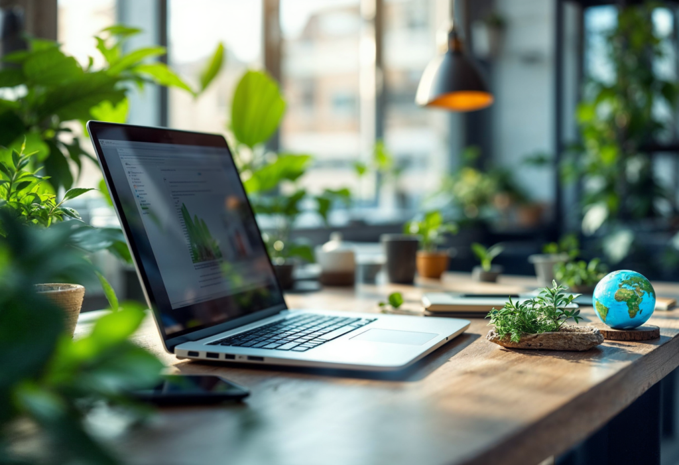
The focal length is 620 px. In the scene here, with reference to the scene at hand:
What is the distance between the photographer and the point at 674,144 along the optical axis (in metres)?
3.76

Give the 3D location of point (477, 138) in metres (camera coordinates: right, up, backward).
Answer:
(1.17, 0.80, -5.27)

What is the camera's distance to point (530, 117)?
514cm

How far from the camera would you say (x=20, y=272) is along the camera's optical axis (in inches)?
15.6

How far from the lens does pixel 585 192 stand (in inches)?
167

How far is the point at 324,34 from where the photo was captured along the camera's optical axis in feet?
13.1

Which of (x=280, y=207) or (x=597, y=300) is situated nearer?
(x=597, y=300)

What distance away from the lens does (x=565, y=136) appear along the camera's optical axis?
15.8 feet

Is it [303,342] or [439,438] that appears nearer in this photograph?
[439,438]

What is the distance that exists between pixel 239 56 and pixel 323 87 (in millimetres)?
822

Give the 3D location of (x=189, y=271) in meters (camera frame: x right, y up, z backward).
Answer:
(-0.21, -0.06, -0.88)

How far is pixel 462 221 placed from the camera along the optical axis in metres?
4.46

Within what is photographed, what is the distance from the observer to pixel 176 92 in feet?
9.80

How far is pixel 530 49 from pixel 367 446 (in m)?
5.12

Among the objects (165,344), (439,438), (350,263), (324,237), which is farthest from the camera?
(324,237)

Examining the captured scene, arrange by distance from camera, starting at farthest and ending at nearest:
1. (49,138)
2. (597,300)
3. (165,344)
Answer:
1. (49,138)
2. (597,300)
3. (165,344)

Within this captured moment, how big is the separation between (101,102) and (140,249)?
1.90 ft

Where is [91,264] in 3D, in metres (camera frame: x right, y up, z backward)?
(-0.27, -0.03, -0.67)

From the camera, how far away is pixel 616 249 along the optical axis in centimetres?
349

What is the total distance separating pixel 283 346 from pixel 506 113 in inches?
191

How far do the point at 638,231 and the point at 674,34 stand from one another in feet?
4.60

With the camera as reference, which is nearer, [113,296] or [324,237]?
[113,296]

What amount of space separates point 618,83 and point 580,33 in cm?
102
